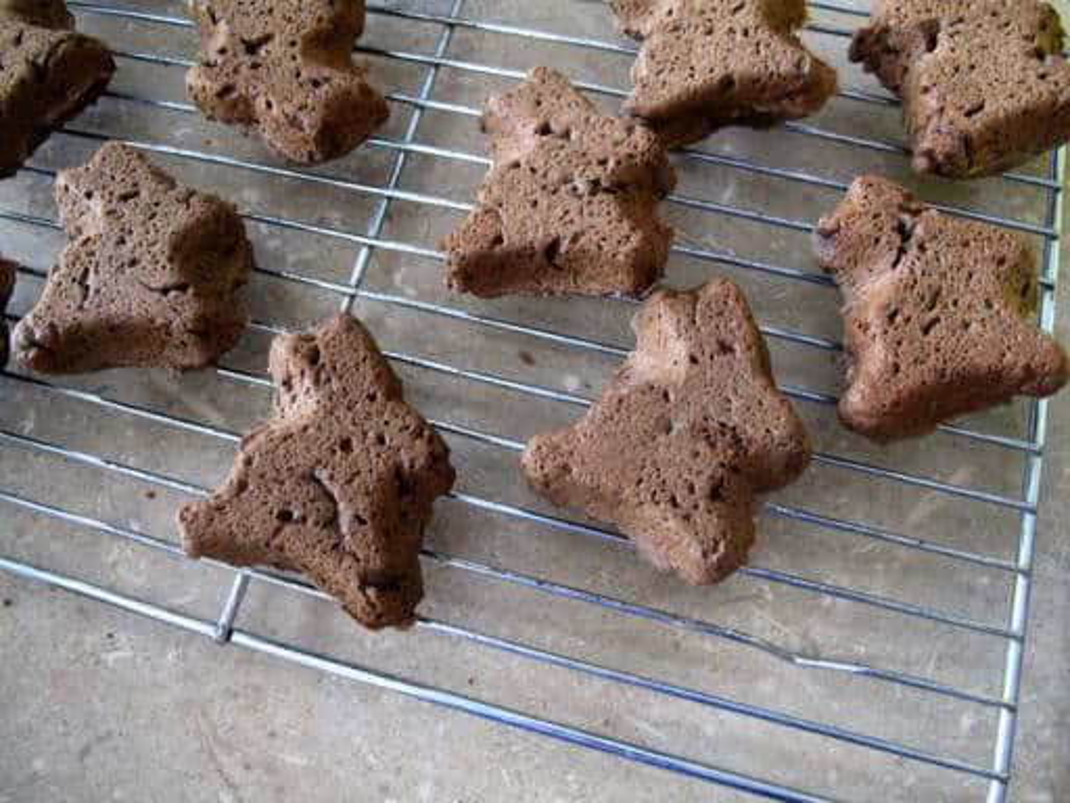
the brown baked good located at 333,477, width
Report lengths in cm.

6.3 cm

